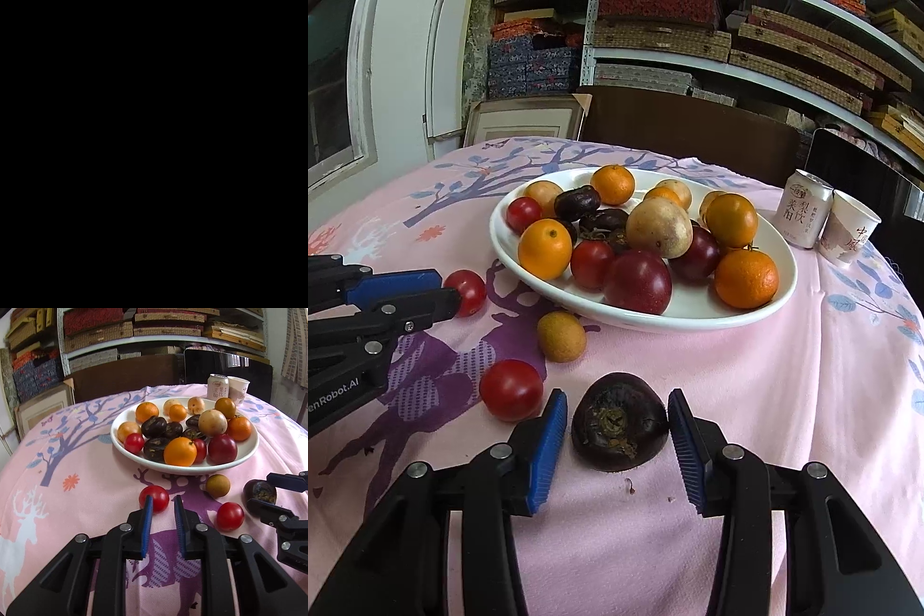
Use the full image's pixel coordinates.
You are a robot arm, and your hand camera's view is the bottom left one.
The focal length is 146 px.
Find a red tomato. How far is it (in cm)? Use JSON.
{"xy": [157, 497], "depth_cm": 14.1}
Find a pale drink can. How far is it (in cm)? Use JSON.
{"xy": [217, 387], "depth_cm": 34.3}
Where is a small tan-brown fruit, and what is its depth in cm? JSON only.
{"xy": [218, 485], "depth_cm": 15.1}
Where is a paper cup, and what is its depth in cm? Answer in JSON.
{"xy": [238, 389], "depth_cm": 34.4}
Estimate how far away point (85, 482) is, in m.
0.187
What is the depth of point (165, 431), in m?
0.218
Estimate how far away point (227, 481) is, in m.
0.152
